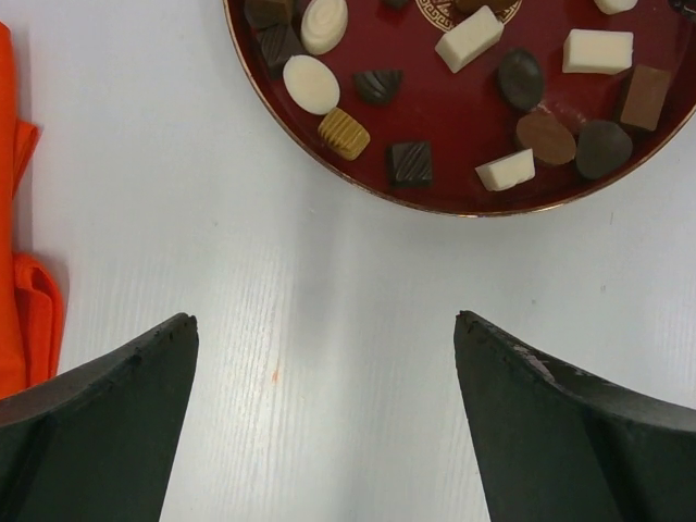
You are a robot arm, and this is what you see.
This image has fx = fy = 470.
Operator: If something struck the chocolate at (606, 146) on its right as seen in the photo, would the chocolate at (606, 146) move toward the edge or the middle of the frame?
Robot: the middle
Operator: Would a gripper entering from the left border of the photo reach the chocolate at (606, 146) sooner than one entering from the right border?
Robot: no
